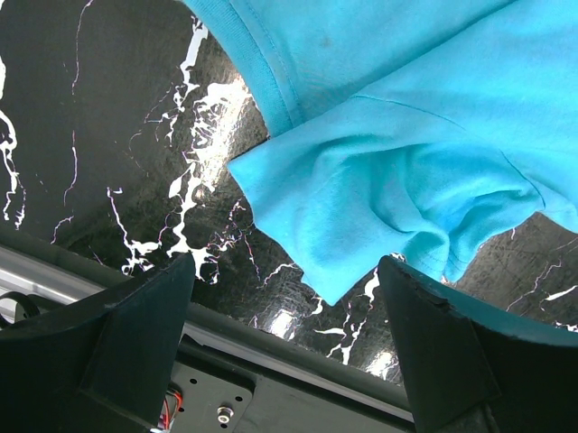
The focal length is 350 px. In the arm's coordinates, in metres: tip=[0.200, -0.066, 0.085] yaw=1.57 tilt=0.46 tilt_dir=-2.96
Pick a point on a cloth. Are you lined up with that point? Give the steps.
Cloth: pixel (420, 116)
Where the gripper would land: (295, 213)
Offset right in the picture ≈ 0.061 m
Offset up in the picture ≈ 0.056 m
Picture right, in the arm's axes = (cos(yaw), sin(yaw)) = (cos(1.57), sin(1.57)) = (0.001, 1.000)
Picture up, in the arm's axes = (-sin(yaw), cos(yaw)) = (-1.000, 0.001)
Move = offset right * picture right + offset up * picture up = 0.061 * (0.001, 1.000) + 0.056 * (-1.000, 0.001) = (-0.056, 0.061) m
Goal = tip + move = (0.200, -0.066) + (-0.056, 0.061) = (0.144, -0.005) m
Length of the move = sqrt((-0.056)^2 + 0.061^2) = 0.083 m
Lined up (within 0.02 m)? 0.083 >= 0.02, so no
